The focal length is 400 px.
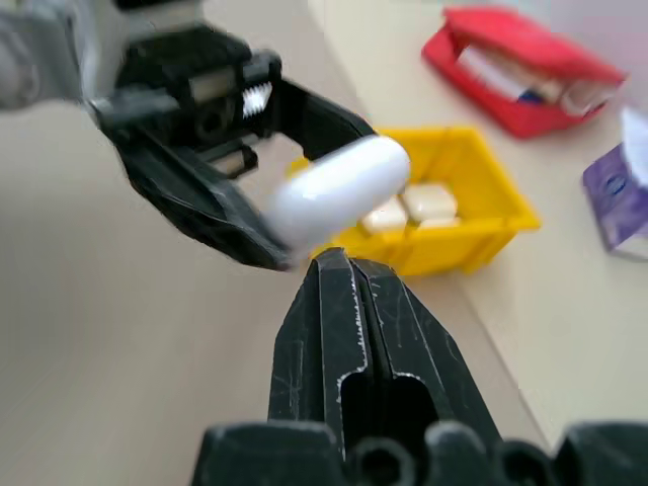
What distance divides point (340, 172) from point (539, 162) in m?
0.453

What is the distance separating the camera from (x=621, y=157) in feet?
1.422

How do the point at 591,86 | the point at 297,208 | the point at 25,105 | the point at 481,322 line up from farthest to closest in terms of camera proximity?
the point at 591,86, the point at 481,322, the point at 25,105, the point at 297,208

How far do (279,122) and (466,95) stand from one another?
432mm

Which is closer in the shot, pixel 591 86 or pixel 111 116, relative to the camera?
pixel 111 116

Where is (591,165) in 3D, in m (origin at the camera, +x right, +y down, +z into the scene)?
(0.321, -0.092, 0.473)

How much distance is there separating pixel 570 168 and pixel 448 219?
0.245 m

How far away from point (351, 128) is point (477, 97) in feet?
1.372

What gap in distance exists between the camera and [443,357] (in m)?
0.062

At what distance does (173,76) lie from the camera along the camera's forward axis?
139 millimetres

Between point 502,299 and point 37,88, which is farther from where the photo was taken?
point 502,299

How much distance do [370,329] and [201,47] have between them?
0.139 metres

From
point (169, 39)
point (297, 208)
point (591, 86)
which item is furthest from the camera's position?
point (591, 86)

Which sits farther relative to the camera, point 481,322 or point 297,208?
point 481,322

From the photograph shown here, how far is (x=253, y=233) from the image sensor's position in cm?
11.7

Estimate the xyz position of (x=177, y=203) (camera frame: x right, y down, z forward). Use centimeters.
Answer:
(-4.4, -1.2, 12.3)

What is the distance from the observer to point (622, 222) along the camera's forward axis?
1.336 ft

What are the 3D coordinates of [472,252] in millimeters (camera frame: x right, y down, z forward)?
(115, 7, 306)

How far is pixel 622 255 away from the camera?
42.3 cm

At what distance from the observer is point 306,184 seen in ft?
0.394

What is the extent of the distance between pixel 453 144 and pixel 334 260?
0.313 m

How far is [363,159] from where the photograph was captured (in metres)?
0.134

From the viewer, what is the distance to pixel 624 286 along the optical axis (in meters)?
0.399
